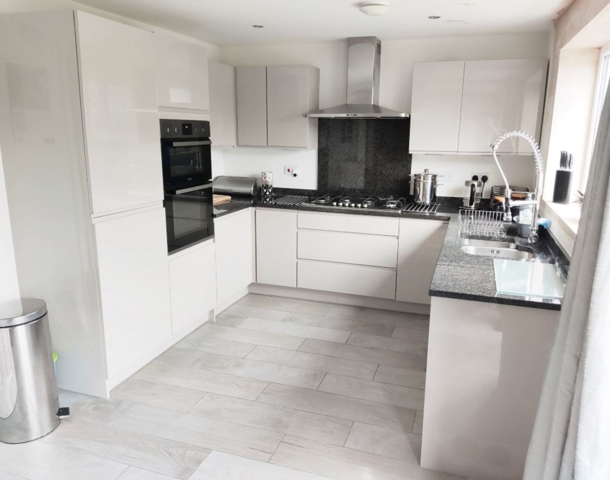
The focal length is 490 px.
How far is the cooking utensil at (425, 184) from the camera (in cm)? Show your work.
Edges: (425, 169), (425, 205)
Real span ≈ 30.6 cm
Span in pixels = 205 - 169 = 36 px
Depth = focal length * real span / span in pixels = 490 * 30.6 / 36 = 416.5 cm
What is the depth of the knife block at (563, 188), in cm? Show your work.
Edges: (564, 170), (560, 203)
Real span ≈ 22.1 cm
Span in pixels = sqrt((564 - 560)^2 + (203 - 170)^2) = 33 px
Depth = focal length * real span / span in pixels = 490 * 22.1 / 33 = 328.2 cm
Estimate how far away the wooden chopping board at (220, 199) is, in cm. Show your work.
Edges: (212, 199), (231, 198)
Real span ≈ 16.1 cm
Span in pixels = sqrt((231 - 212)^2 + (199 - 198)^2) = 19 px
Depth = focal length * real span / span in pixels = 490 * 16.1 / 19 = 415.2 cm
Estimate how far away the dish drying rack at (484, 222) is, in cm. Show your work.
Edges: (459, 223), (511, 224)
Real span ≈ 37.6 cm
Span in pixels = sqrt((511 - 459)^2 + (224 - 223)^2) = 52 px
Depth = focal length * real span / span in pixels = 490 * 37.6 / 52 = 354.3 cm
